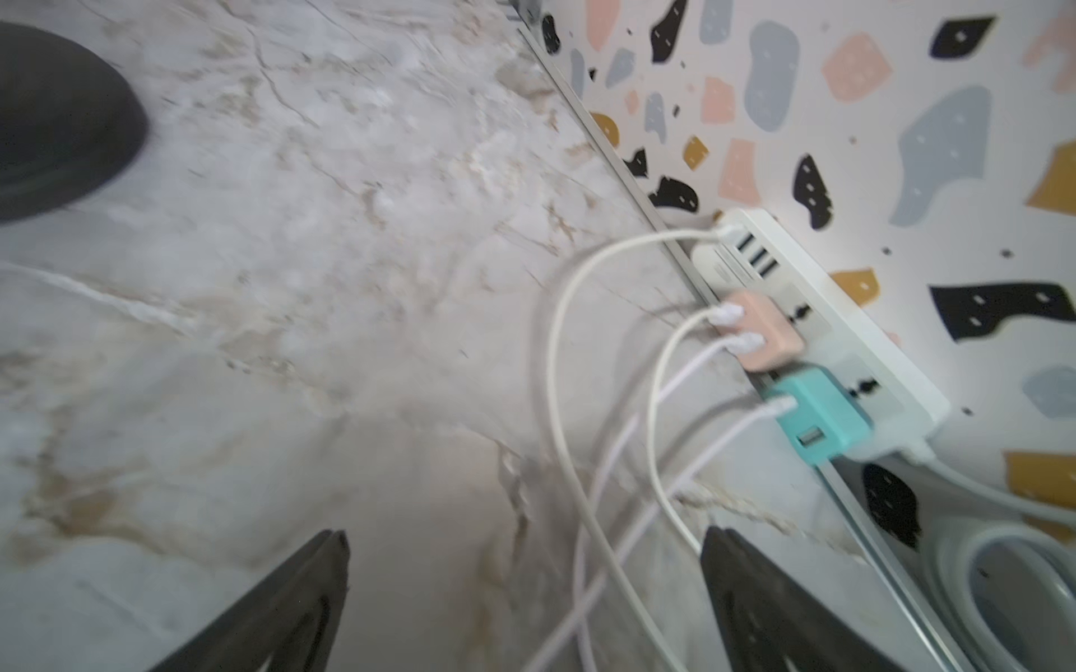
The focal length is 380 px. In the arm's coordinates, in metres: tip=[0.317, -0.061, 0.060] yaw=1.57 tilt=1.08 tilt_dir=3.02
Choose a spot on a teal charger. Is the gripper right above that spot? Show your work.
Teal charger: at (821, 422)
Where the gripper would land: (500, 565)
Error right in the picture ≈ 0.157 m
Error up in the picture ≈ 0.062 m
Picture right, in the arm's axes = (cos(yaw), sin(yaw)) = (cos(1.57), sin(1.57)) = (0.001, 1.000)
Picture up, in the arm's axes = (-sin(yaw), cos(yaw)) = (-1.000, 0.001)
Move = error right × picture right + error up × picture up = 0.157 × (0.001, 1.000) + 0.062 × (-1.000, 0.001) = (-0.062, 0.157) m
Target = tip + move = (0.317, -0.061) + (-0.062, 0.157) = (0.255, 0.096) m
Length of the move = √((-0.062)² + 0.157²) = 0.169 m
Lined up (within 0.02 m)? 0.169 ≥ 0.02, so no
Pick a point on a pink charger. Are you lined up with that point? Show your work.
Pink charger: at (762, 336)
Where the gripper would land: (500, 565)
Error right in the picture ≈ 0.132 m
Error up in the picture ≈ 0.102 m
Picture right, in the arm's axes = (cos(yaw), sin(yaw)) = (cos(1.57), sin(1.57)) = (0.001, 1.000)
Picture up, in the arm's axes = (-sin(yaw), cos(yaw)) = (-1.000, 0.001)
Move = error right × picture right + error up × picture up = 0.132 × (0.001, 1.000) + 0.102 × (-1.000, 0.001) = (-0.102, 0.132) m
Target = tip + move = (0.317, -0.061) + (-0.102, 0.132) = (0.215, 0.071) m
Length of the move = √((-0.102)² + 0.132²) = 0.167 m
Lined up (within 0.02 m)? 0.167 ≥ 0.02, so no
